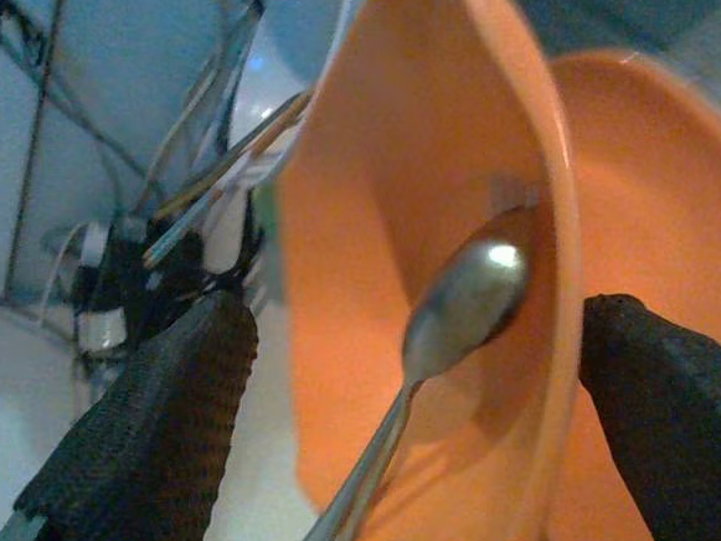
Operator: The point at (258, 99) is how far from the metal spoon seen at (447, 324) in centimeters? Just the number.
Robot: 30
Operator: Compute the depth difference, the point at (258, 99) minus the metal spoon seen at (447, 324). I need it in centimeters. Just the number.
Robot: 25
Operator: Camera-to-point at (245, 245) range in centimeters? Just the number.
Robot: 47
